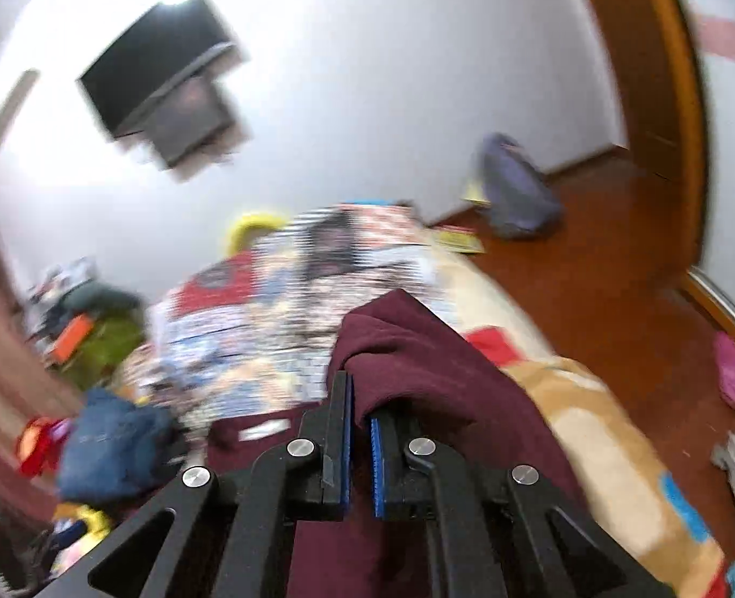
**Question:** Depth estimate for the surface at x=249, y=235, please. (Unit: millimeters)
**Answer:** The depth is 1552 millimeters.

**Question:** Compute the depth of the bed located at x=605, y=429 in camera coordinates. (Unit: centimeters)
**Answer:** Close to 28.6 centimeters.

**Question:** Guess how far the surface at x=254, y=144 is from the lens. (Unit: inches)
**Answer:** Close to 52.0 inches.

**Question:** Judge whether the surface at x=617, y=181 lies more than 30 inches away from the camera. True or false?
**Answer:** True.

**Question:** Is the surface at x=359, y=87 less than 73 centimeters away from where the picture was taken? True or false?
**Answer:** False.

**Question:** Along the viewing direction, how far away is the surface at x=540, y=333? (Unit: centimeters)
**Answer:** Around 98.4 centimeters.

